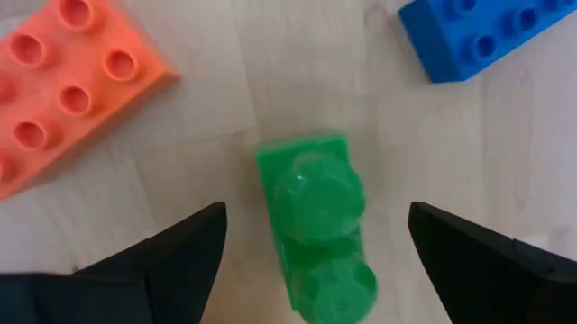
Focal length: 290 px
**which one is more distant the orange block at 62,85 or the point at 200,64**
point at 200,64

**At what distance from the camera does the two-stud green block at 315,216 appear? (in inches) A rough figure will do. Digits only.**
3

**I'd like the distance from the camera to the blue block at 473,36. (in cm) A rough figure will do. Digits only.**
10

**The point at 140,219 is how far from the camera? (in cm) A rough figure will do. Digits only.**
11

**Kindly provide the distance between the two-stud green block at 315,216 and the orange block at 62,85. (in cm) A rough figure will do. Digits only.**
8

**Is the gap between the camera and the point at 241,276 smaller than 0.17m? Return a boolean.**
True

